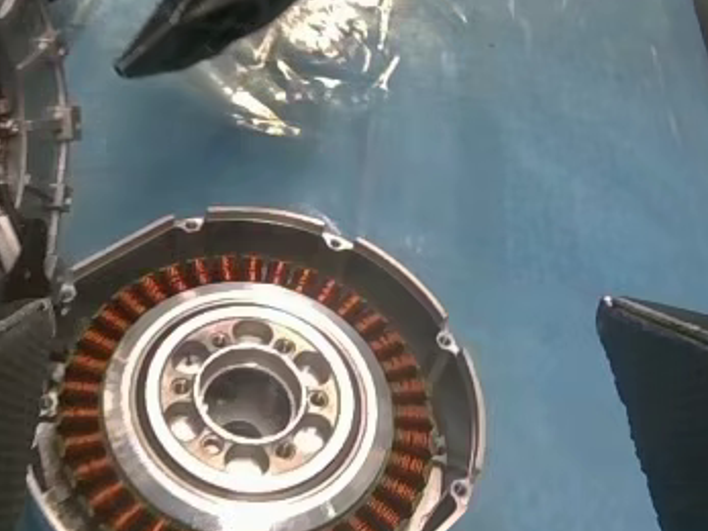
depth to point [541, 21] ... 32.9 cm
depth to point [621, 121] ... 29.8 cm
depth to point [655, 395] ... 9.5 cm
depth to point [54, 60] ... 15.8 cm
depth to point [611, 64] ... 31.9 cm
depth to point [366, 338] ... 18.0 cm
